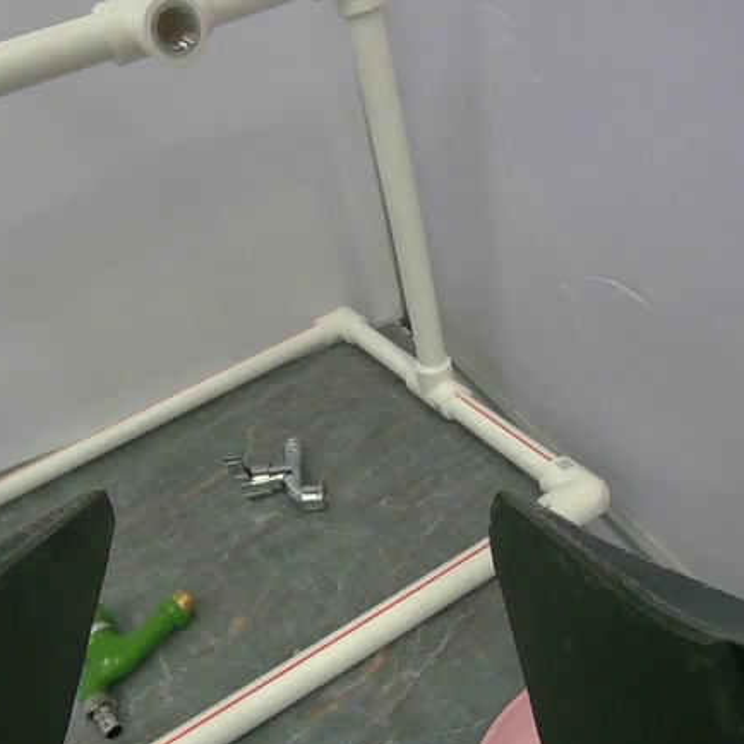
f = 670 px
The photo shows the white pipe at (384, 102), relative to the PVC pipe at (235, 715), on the right.
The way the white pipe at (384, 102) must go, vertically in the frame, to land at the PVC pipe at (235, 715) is down.
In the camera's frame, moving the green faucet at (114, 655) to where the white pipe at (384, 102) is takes 19.5 centimeters to the right, 39.5 centimeters up and 1.4 centimeters back.
